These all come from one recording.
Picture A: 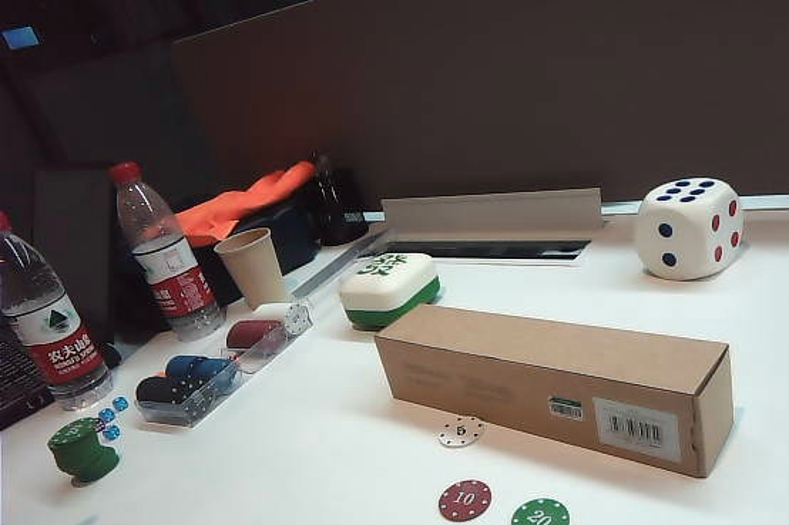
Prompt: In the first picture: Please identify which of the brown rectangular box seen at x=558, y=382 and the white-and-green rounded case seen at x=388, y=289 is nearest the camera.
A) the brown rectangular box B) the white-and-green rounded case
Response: A

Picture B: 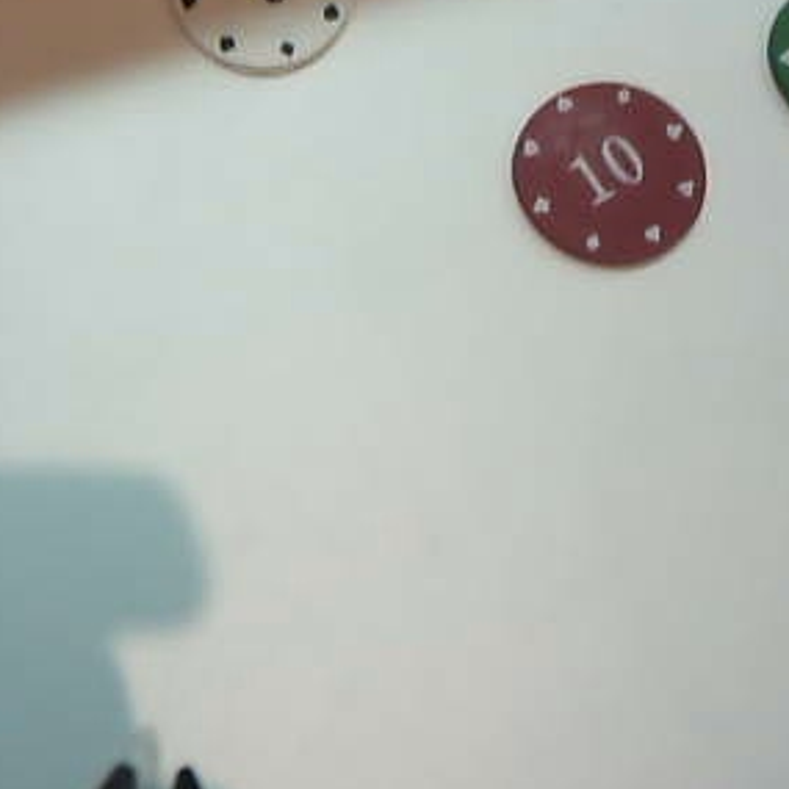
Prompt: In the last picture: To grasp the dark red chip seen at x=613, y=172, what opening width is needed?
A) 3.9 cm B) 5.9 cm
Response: A

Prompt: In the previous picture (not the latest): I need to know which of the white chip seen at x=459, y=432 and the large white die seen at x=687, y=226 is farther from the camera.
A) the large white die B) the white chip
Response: A

